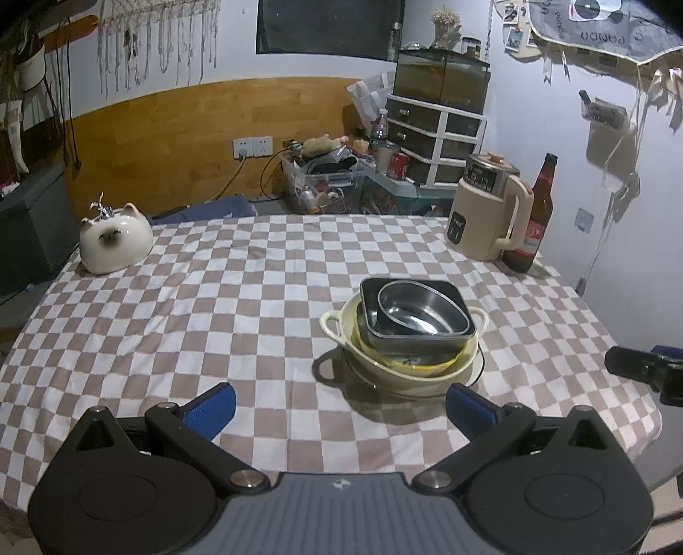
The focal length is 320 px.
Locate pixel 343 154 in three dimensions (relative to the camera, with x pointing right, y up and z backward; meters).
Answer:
(0.010, 0.608, -1.117)

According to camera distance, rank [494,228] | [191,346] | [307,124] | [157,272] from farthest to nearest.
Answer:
[307,124] → [494,228] → [157,272] → [191,346]

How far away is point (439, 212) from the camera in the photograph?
106.7 centimetres

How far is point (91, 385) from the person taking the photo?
34.1 cm

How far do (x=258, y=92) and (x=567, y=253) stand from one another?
4.115 ft

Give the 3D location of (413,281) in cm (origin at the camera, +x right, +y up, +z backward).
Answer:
(9.3, 4.1, -40.2)

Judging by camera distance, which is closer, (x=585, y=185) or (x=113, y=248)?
(x=113, y=248)

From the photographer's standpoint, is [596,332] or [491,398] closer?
[491,398]

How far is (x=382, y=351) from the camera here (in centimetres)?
35.5

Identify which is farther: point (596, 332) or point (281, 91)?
point (281, 91)

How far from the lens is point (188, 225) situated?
2.259 ft

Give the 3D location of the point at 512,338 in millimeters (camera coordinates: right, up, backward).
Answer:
(281, -42, -467)

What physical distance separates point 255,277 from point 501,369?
0.429m

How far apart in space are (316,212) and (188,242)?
0.576 metres

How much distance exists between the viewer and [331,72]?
3.555ft

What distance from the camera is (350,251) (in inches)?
24.77

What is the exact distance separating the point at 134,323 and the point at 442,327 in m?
0.462

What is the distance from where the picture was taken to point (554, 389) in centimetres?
39.0

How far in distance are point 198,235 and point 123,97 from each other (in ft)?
2.940

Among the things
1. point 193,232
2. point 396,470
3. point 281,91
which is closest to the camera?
point 396,470

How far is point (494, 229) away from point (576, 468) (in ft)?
2.097

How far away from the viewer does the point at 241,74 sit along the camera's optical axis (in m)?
0.970

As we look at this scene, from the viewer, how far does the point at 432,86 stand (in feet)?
2.597
